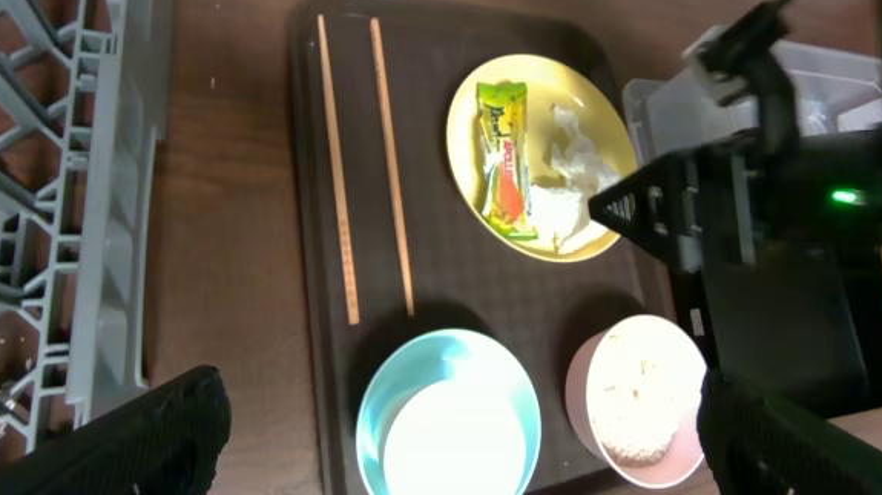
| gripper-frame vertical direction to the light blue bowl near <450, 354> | Down. |
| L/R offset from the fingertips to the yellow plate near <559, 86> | Right 9.2 centimetres. |
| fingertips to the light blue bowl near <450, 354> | 23.0 centimetres. |
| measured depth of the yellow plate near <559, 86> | 45.6 centimetres. |
